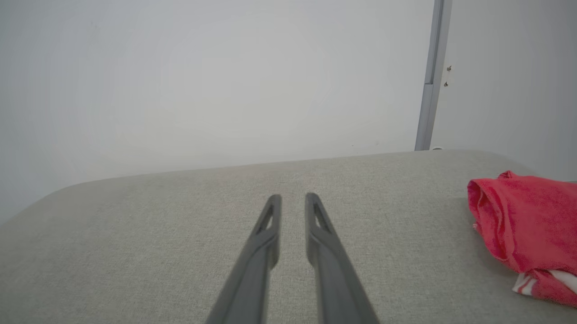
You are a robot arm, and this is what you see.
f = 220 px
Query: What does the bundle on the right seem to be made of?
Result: Soft fabric
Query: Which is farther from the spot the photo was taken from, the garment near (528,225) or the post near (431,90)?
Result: the post
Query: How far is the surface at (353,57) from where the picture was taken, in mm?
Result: around 523 millimeters
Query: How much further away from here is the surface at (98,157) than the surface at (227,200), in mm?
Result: around 320 millimeters
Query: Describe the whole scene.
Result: Two grey gripper fingers point out over a wide, speckled grey-beige surface. A crumpled pinkish-red cloth with some white showing lies at the right edge. Behind the surface is a plain pale wall with a grey vertical strip towards the right.
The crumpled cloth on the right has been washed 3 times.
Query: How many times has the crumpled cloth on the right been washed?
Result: 3 times
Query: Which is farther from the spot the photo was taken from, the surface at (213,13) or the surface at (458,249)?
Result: the surface at (213,13)
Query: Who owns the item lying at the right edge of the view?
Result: Can't tell from the photo
